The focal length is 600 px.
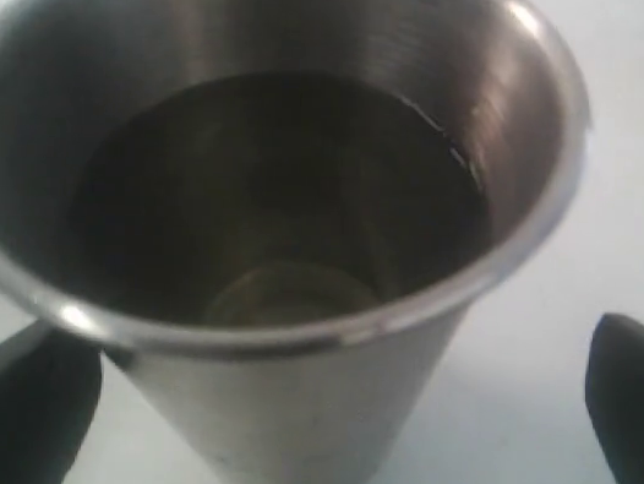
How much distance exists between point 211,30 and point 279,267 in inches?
2.95

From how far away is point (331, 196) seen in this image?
0.524 ft

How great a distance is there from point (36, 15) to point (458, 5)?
0.235ft

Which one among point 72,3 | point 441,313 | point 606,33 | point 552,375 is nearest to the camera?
point 441,313

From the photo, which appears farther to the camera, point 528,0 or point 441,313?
point 528,0

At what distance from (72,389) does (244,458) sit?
33 mm

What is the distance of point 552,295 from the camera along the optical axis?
20.3cm

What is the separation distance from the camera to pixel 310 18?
0.414 ft

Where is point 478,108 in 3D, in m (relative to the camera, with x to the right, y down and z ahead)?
(0.030, -0.025, 0.113)

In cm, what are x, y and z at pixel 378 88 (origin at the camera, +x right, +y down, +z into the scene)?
(1.3, -3.4, 13.3)

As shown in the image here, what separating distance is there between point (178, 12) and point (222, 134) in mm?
31

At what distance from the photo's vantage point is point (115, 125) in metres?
0.122

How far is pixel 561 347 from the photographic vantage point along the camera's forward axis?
0.629 feet

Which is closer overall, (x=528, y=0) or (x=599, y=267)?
(x=599, y=267)

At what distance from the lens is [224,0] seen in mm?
122

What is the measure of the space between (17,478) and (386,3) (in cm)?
10.4

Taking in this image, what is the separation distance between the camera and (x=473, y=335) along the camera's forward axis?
0.639 ft

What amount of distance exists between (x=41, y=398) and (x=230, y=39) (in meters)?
0.078

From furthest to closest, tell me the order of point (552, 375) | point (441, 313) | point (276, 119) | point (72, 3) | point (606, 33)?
point (606, 33) > point (552, 375) > point (276, 119) > point (72, 3) > point (441, 313)

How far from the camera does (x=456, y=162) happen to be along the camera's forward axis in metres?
0.126

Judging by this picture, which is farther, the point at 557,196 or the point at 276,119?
the point at 276,119

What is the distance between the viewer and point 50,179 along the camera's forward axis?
104mm

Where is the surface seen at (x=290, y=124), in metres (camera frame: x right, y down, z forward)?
(-0.008, -0.028, 0.145)
